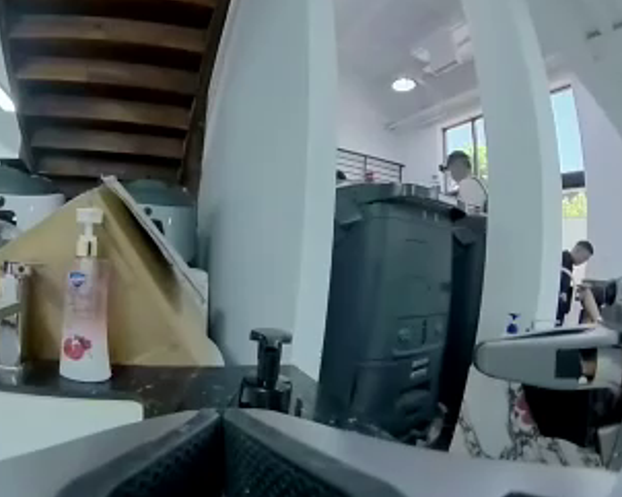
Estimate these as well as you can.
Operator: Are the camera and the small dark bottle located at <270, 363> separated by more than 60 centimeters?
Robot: no
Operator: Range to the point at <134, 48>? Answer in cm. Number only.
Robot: 141.8
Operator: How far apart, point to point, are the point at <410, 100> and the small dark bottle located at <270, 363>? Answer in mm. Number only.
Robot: 7405
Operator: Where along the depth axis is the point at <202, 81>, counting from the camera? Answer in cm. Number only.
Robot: 170.8
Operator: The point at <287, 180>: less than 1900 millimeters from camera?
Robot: yes
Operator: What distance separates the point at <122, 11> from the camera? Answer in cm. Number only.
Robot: 126.8
